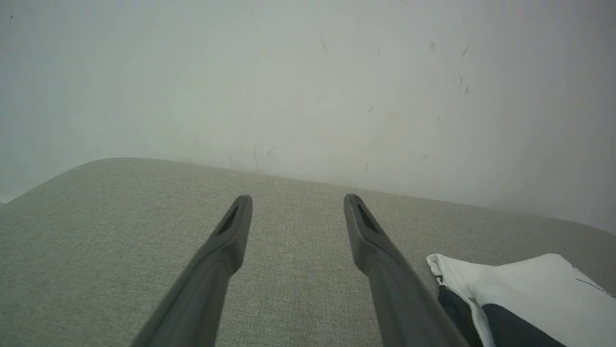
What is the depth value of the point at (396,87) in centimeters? 47.3
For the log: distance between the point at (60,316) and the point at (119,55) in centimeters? 50.9
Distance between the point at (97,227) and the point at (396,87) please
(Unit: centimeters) 51.9
